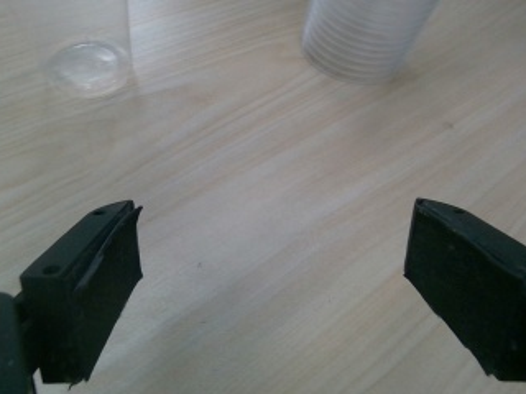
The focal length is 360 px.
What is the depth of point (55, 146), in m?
0.180
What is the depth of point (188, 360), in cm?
14.0
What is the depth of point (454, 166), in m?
0.204
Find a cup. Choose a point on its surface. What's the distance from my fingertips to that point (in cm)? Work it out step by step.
Where the fingertips would meet: at (268, 220), depth ≈ 11.4 cm
Cup: at (360, 32), depth ≈ 19.9 cm
Ahead = object depth − fingertip depth = 19.9 − 11.4 = 8.5 cm
Right of the fingertips ≈ 5.9 cm
Down from the fingertips ≈ -10.0 cm
Total distance = √(ahead² + right² + down²) = √(8.5² + 5.9² + (-10.0)²) = 14.4 cm
